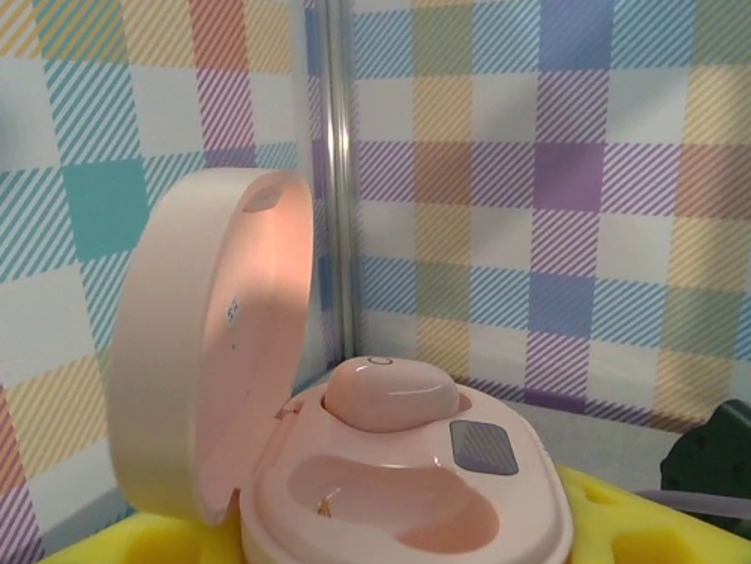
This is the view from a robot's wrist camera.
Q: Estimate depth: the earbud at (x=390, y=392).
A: around 3.4in
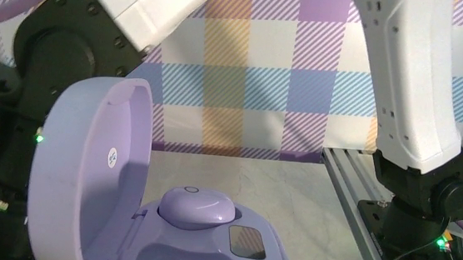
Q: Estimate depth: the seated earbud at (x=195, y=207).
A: around 3.6in
